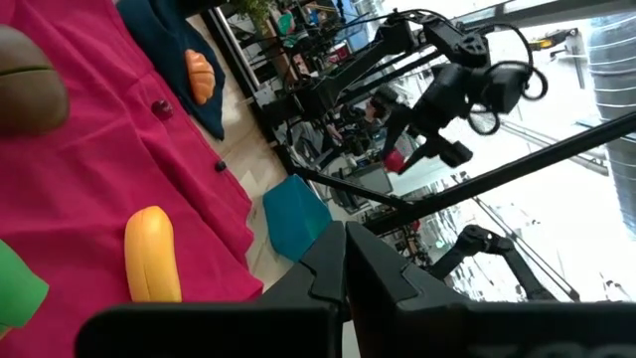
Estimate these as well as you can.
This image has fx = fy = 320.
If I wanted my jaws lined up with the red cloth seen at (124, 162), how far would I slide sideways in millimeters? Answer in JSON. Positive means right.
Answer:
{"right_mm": -178}
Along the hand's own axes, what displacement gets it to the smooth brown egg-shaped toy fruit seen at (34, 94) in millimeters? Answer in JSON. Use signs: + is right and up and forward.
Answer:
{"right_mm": -176, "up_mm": 40, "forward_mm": 93}
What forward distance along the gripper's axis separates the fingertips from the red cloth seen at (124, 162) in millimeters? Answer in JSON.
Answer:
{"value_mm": 166}
